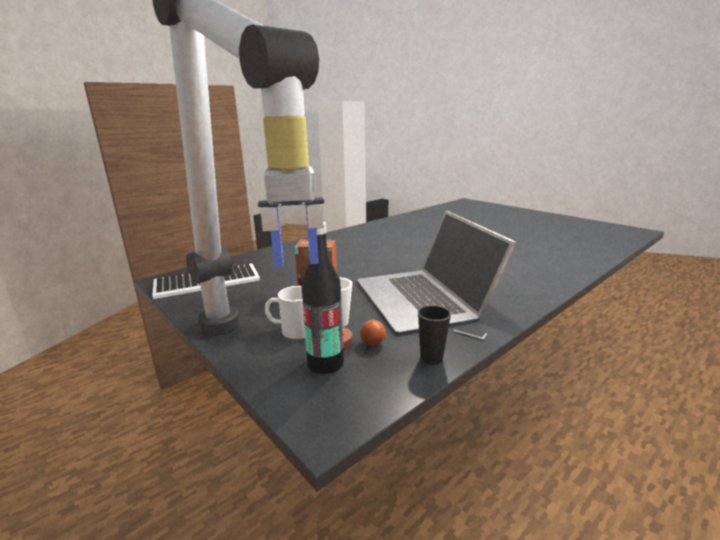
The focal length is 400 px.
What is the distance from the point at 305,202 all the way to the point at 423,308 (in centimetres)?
36.1

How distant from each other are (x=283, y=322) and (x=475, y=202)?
161.3 cm

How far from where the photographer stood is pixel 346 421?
67.5 centimetres

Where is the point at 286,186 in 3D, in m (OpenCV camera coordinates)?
(-0.104, -0.118, 0.563)

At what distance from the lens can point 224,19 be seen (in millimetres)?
564

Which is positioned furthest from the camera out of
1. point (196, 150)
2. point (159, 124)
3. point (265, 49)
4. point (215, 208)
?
point (159, 124)

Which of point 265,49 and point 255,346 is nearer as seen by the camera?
point 265,49

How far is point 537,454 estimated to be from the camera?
64.11 inches

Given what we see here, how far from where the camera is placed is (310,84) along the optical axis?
0.551 meters

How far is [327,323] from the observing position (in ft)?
2.481

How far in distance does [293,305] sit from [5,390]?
7.017 ft

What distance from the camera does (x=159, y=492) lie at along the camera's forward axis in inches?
58.87

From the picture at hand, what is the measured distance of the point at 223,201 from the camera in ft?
6.558

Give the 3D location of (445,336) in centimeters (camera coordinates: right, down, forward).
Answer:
(17.0, 13.2, 79.6)

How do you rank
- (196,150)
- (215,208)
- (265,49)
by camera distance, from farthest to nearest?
1. (215,208)
2. (196,150)
3. (265,49)

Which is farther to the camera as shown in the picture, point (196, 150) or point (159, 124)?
point (159, 124)

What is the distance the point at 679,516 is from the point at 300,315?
1.524m

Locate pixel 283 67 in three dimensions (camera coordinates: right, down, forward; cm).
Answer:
(-9.6, -25.5, 50.3)

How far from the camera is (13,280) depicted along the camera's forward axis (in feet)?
7.275

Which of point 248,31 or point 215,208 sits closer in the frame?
point 248,31

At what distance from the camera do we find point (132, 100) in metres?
1.631

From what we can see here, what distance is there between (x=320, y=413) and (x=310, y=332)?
15.3 centimetres

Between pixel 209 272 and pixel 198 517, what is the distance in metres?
1.032
